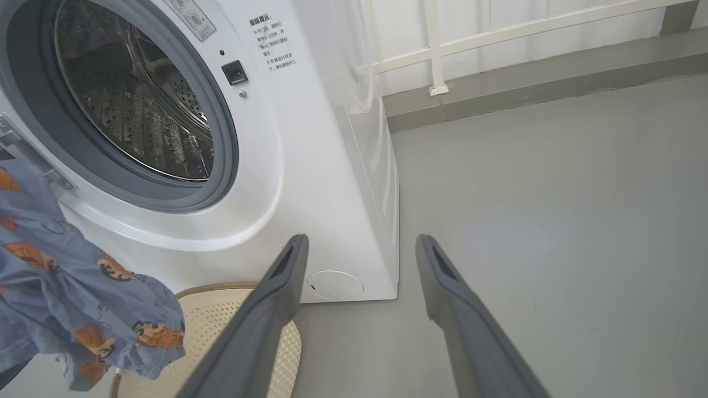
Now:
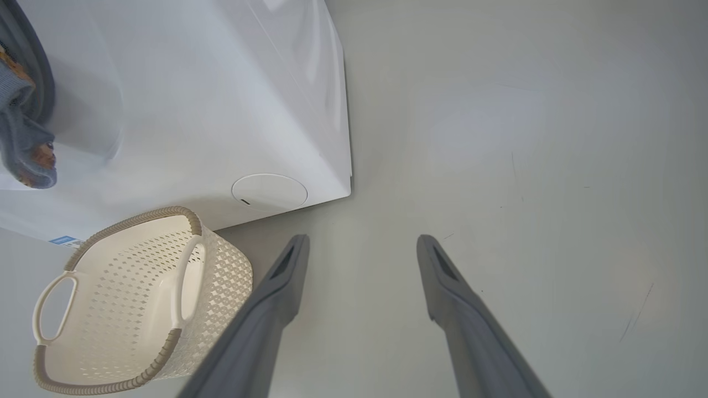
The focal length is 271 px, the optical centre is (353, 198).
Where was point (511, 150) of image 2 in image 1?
[533, 286]
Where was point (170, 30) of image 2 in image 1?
[327, 182]
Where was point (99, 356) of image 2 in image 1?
[155, 396]
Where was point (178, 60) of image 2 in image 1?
[322, 196]
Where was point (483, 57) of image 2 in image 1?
[511, 206]
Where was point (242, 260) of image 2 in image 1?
[300, 336]
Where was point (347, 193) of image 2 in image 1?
[394, 296]
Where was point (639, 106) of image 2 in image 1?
[638, 268]
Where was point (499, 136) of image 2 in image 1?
[523, 273]
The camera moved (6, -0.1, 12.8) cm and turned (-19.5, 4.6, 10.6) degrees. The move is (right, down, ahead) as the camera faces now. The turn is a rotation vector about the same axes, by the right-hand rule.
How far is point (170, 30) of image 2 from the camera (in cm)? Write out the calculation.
Match in image 1: (327, 182)
Lens distortion: too large to triangulate
Estimated depth ~ 19.3 cm
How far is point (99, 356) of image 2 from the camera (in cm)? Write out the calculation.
Match in image 1: (155, 396)
Lens distortion: too large to triangulate
Estimated depth ~ 38.9 cm
